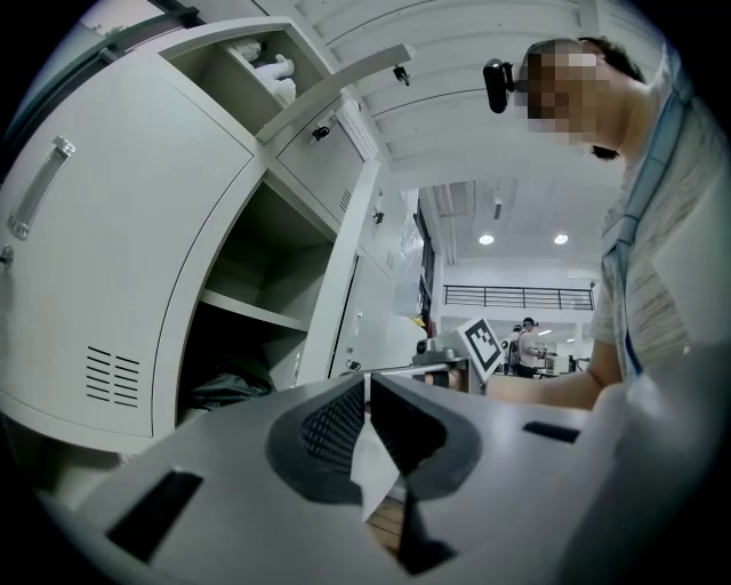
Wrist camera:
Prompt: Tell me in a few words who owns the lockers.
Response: Can't tell from the photo.

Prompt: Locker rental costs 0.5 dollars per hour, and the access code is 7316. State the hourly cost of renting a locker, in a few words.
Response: 0.5 dollars per hour

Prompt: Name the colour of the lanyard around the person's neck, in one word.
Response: Blue

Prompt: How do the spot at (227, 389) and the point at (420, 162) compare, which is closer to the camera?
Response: spot at (227, 389)

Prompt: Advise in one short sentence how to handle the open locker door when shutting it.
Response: Push it gently by its face and keep fingers clear of the hinge and frame.

